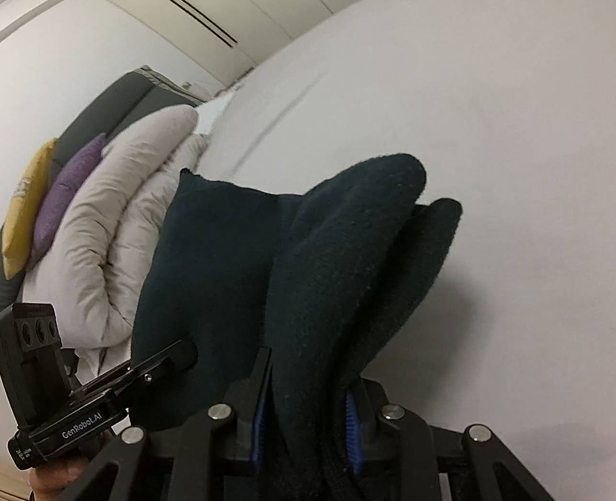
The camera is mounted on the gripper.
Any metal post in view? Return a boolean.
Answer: false
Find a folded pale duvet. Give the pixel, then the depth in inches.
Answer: column 120, row 234, 26.4 inches
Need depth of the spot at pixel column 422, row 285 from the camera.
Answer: About 4.0 inches from the camera.
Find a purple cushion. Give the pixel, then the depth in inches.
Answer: column 67, row 190, 25.7 inches
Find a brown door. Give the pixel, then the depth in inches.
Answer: I don't see a brown door.
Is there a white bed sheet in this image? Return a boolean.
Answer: true
